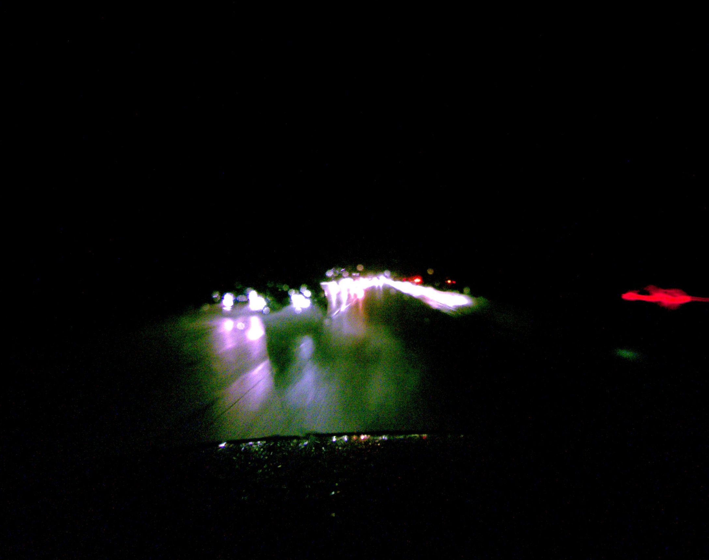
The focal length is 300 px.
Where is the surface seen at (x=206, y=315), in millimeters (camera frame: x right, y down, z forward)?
(-7706, 1860, 16223)

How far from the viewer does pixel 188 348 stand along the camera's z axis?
8282 mm

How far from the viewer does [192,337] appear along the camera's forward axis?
9.88m

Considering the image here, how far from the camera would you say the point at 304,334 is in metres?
9.63

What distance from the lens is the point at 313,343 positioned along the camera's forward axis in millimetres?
8109

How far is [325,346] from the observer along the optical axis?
301 inches

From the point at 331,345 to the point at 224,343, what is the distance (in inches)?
130

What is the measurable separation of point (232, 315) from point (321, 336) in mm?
7568

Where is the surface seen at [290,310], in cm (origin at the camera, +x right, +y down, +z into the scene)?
(-212, 102, 1017)

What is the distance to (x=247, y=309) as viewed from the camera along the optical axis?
15.0 meters

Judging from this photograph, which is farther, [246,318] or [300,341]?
[246,318]

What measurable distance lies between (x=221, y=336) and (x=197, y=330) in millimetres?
2027

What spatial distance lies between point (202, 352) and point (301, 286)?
505 centimetres

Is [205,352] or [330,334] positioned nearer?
[205,352]

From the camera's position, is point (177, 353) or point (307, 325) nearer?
point (177, 353)

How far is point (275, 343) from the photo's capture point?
845 centimetres

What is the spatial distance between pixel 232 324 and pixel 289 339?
356 cm

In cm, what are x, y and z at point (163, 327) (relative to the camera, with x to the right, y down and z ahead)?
(-751, 188, 1240)

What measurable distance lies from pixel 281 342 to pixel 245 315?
296 inches

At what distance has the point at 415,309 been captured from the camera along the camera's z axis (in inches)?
601

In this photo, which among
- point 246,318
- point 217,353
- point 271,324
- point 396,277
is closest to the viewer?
point 396,277

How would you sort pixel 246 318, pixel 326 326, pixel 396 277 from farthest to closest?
pixel 246 318
pixel 326 326
pixel 396 277

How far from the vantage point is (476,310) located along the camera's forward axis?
885cm
